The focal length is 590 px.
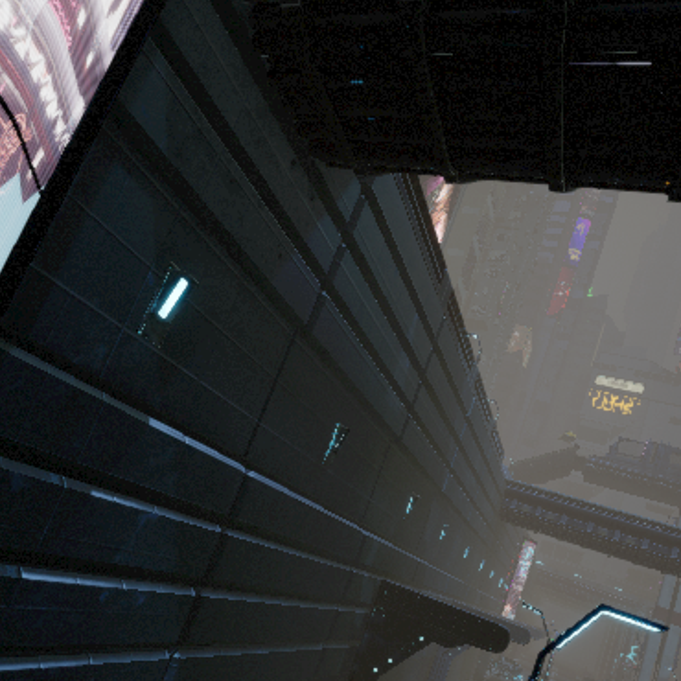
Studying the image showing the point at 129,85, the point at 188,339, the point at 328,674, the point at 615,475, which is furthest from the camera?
the point at 615,475

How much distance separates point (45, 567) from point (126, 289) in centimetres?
304

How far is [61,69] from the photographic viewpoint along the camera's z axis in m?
5.49

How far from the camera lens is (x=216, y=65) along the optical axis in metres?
6.84

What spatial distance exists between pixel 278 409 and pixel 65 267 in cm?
453

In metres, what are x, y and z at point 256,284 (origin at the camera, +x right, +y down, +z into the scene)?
(-1.17, -0.72, 8.41)

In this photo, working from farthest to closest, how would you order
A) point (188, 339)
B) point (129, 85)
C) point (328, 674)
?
point (328, 674) → point (188, 339) → point (129, 85)

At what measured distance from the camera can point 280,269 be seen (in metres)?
8.56

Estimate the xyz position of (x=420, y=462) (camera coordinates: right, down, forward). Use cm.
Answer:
(229, 357, 1652)

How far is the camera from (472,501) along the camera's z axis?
81.9ft

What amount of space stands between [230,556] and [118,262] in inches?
188

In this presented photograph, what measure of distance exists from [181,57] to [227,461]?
4858 mm

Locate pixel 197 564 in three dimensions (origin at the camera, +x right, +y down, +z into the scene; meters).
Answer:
(-2.02, 3.18, 7.95)

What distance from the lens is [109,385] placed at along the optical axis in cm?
667

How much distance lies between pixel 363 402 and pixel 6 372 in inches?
313

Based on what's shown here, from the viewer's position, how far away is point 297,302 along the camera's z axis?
9.10 m

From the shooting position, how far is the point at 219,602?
28.2 ft

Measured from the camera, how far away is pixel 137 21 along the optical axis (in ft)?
17.4

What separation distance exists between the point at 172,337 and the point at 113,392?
0.95 metres

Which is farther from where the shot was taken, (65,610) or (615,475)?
(615,475)

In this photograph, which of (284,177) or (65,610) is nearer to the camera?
(65,610)

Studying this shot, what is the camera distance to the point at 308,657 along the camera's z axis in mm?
12055

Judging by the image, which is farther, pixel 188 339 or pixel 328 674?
pixel 328 674
